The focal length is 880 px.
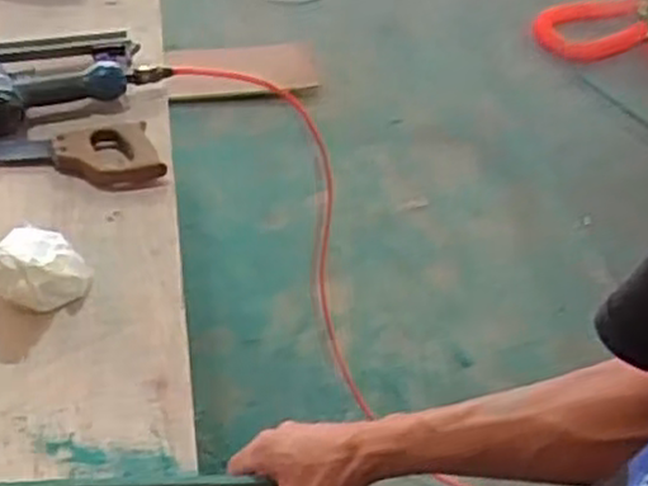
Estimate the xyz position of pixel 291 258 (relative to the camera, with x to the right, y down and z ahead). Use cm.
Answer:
(-7.5, 3.4, 197.4)

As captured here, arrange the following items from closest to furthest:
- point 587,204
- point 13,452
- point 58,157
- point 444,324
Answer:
1. point 13,452
2. point 58,157
3. point 444,324
4. point 587,204

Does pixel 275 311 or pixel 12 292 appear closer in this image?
pixel 12 292

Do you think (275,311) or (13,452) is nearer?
(13,452)

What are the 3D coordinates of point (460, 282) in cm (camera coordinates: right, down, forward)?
(31.1, 9.0, 205.0)

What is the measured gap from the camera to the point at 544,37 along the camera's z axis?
2.685 m

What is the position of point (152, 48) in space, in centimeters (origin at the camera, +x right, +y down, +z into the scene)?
(-22.4, -25.4, 113.1)

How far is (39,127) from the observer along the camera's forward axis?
1.016m

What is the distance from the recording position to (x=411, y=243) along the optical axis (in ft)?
6.927

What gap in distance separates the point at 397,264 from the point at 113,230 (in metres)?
1.195

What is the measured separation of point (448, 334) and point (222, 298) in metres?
0.497

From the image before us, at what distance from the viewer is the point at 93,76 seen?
1055 millimetres

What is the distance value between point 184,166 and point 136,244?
48.93 inches

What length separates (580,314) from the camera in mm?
1980

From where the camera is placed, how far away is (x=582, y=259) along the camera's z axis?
2.126 meters

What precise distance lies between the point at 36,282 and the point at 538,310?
140.8 centimetres

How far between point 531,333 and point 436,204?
409 millimetres

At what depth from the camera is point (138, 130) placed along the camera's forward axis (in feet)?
3.366

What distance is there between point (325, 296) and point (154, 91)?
92.5cm

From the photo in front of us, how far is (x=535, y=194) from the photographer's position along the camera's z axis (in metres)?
2.269

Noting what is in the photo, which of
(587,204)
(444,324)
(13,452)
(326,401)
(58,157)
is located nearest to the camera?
(13,452)

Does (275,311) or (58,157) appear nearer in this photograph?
(58,157)

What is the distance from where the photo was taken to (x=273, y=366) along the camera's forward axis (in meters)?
1.803
